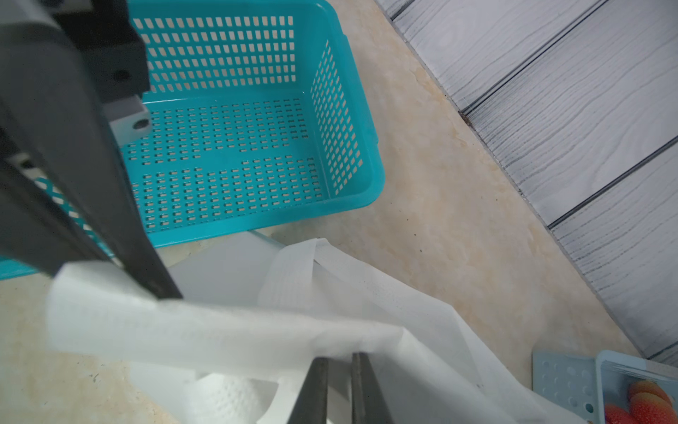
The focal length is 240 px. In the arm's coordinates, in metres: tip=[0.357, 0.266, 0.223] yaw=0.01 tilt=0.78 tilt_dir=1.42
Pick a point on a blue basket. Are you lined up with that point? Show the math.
Blue basket: at (257, 152)
Going straight down, the gripper lands at: (337, 360)
Offset right in the image ≈ -0.083 m
Offset up in the image ≈ 0.209 m
Image right, in the arm's axes = (cos(yaw), sin(yaw)) = (cos(0.01), sin(0.01)) = (1.000, 0.010)
Image up, in the arm's axes = (-sin(yaw), cos(yaw)) = (-0.010, 1.000)
Move = offset right × image right + offset up × image up = -0.083 × (1.000, 0.010) + 0.209 × (-0.010, 1.000) = (-0.085, 0.208) m
Goal = tip + move = (0.357, 0.266) + (-0.085, 0.208) = (0.272, 0.474) m
Distance to move = √((-0.085)² + 0.208²) = 0.225 m
Lined up (within 0.02 m)? 0.225 ≥ 0.02, so no
